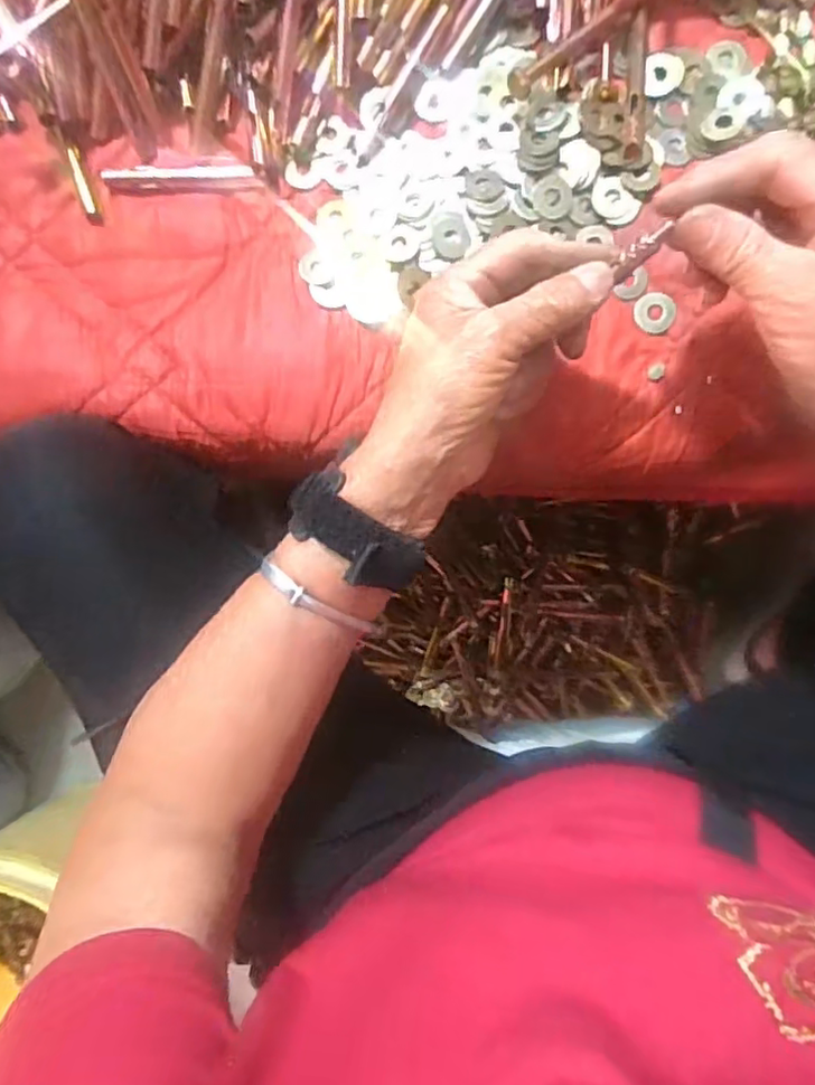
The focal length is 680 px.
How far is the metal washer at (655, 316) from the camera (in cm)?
36.8
